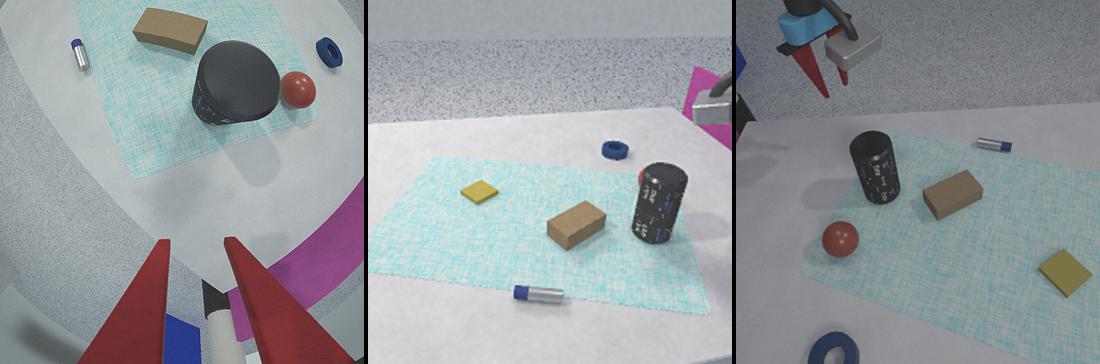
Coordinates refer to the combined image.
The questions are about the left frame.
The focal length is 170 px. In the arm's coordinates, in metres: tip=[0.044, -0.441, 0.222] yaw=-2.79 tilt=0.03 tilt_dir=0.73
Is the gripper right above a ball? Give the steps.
Ball: at (298, 89)
Going straight down, the gripper lands at: (190, 175)
Gap right in the image: about 0.137 m
Gap up in the image: about 0.129 m
Image right, in the arm's axes = (cos(yaw), sin(yaw)) = (cos(-2.79), sin(-2.79)) = (-0.939, -0.344)
Image up, in the arm's axes = (-sin(yaw), cos(yaw)) = (0.344, -0.939)
Move = gap right * image right + gap up * image up = 0.137 * (-0.939, -0.344) + 0.129 * (0.344, -0.939) = (-0.084, -0.168) m
New position = tip + move = (0.044, -0.441) + (-0.084, -0.168) = (-0.040, -0.609) m
Length of the move = sqrt((-0.084)^2 + (-0.168)^2) = 0.188 m
Lined up (within 0.02 m)? 0.188 >= 0.02, so no
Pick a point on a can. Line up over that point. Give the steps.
Can: at (235, 84)
Going straight down, the gripper lands at: (190, 175)
Gap right in the image: about 0.026 m
Gap up in the image: about 0.098 m
Image right, in the arm's axes = (cos(yaw), sin(yaw)) = (cos(-2.79), sin(-2.79)) = (-0.939, -0.344)
Image up, in the arm's axes = (-sin(yaw), cos(yaw)) = (0.344, -0.939)
Move = gap right * image right + gap up * image up = 0.026 * (-0.939, -0.344) + 0.098 * (0.344, -0.939) = (0.009, -0.101) m
New position = tip + move = (0.044, -0.441) + (0.009, -0.101) = (0.053, -0.542) m
Length of the move = sqrt(0.009^2 + (-0.101)^2) = 0.101 m
Lined up before moving (within 0.02 m)? 0.101 >= 0.02, so no
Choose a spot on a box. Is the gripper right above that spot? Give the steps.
Box: at (170, 30)
Going straight down, the gripper lands at: (190, 175)
Gap right in the image: about -0.026 m
Gap up in the image: about 0.205 m
Image right, in the arm's axes = (cos(yaw), sin(yaw)) = (cos(-2.79), sin(-2.79)) = (-0.939, -0.344)
Image up, in the arm's axes = (-sin(yaw), cos(yaw)) = (0.344, -0.939)
Move = gap right * image right + gap up * image up = -0.026 * (-0.939, -0.344) + 0.205 * (0.344, -0.939) = (0.095, -0.184) m
New position = tip + move = (0.044, -0.441) + (0.095, -0.184) = (0.139, -0.625) m
Length of the move = sqrt(0.095^2 + (-0.184)^2) = 0.207 m
Lined up (within 0.02 m)? 0.207 >= 0.02, so no
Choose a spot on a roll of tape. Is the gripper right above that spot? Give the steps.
Roll of tape: at (323, 57)
Going straight down, the gripper lands at: (190, 175)
Gap right in the image: about 0.246 m
Gap up in the image: about 0.228 m
Image right, in the arm's axes = (cos(yaw), sin(yaw)) = (cos(-2.79), sin(-2.79)) = (-0.939, -0.344)
Image up, in the arm's axes = (-sin(yaw), cos(yaw)) = (0.344, -0.939)
Move = gap right * image right + gap up * image up = 0.246 * (-0.939, -0.344) + 0.228 * (0.344, -0.939) = (-0.153, -0.299) m
New position = tip + move = (0.044, -0.441) + (-0.153, -0.299) = (-0.109, -0.740) m
Length of the move = sqrt((-0.153)^2 + (-0.299)^2) = 0.336 m
Lined up (within 0.02 m)? 0.336 >= 0.02, so no
